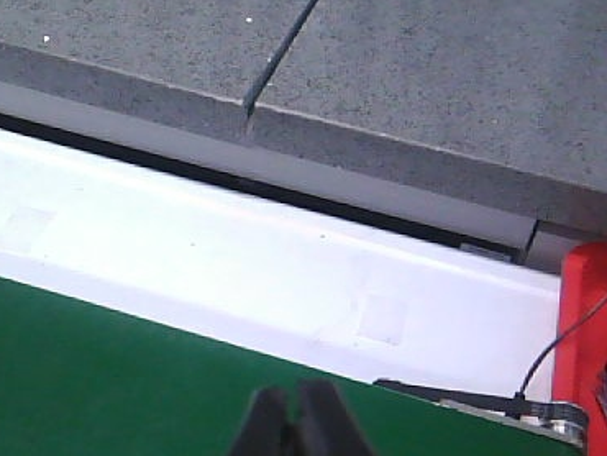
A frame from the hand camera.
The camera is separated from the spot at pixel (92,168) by 26.1 inches.
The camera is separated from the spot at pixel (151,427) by 16.4 inches.
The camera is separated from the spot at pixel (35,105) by 26.1 inches.
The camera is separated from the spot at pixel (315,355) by 21.4 inches.
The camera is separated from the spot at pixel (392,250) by 24.4 inches.
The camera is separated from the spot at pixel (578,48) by 26.3 inches.
